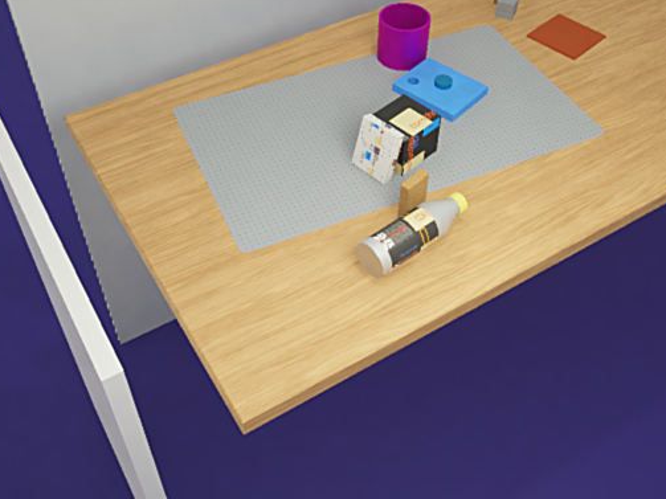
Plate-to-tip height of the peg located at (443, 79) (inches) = 0.4
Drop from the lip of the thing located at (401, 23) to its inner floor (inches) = 3.1
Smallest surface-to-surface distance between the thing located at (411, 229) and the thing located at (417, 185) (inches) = 0.3
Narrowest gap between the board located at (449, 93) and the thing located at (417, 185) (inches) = 7.6
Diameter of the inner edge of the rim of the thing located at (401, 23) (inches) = 3.2
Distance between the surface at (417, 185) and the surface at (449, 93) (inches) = 10.9
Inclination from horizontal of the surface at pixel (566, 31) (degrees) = 0
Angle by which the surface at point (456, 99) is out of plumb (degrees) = 90
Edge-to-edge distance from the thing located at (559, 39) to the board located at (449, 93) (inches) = 7.5
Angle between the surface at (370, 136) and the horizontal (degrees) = 74
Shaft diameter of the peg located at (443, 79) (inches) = 1.2
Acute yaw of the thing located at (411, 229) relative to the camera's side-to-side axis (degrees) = 40
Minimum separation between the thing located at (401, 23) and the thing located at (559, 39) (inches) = 7.9
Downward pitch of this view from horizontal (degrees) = 50
